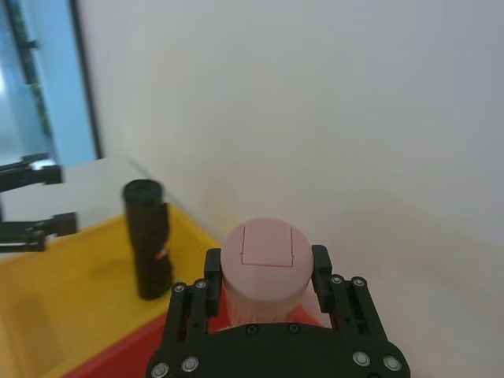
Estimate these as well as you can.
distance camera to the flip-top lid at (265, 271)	15.3 cm.
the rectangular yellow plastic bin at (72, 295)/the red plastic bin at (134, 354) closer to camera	The red plastic bin.
